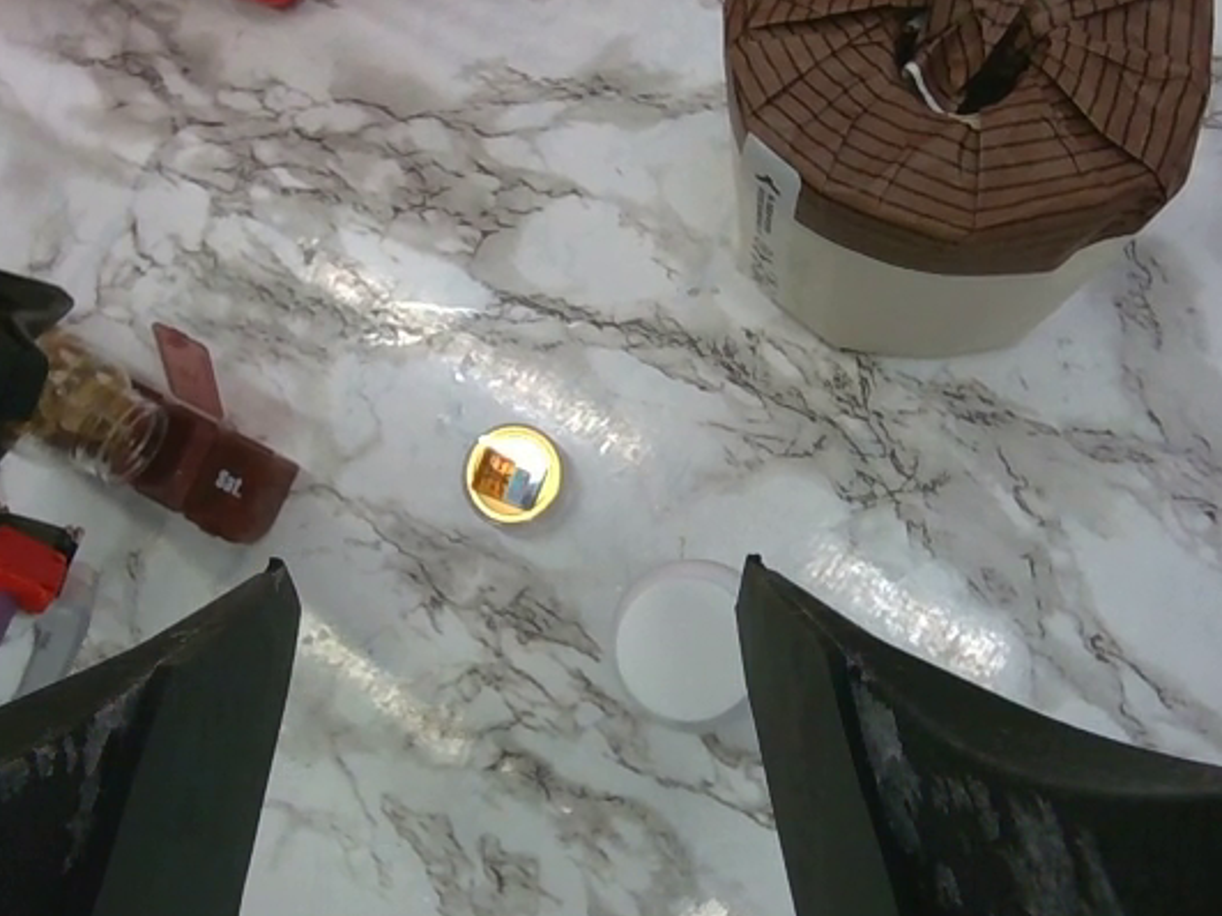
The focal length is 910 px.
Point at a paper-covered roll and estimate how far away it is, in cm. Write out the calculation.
Position in the image: (967, 97)
Opposite edges: (737, 136), (1195, 136)
Apparent span = 1195 - 737 = 458 px
True span ≈ 10.7 cm
Distance = focal length × true span / apparent span = 910 × 10.7 / 458 = 21.3 cm
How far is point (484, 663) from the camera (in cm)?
34.3
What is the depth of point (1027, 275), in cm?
23.9
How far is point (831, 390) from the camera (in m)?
0.328
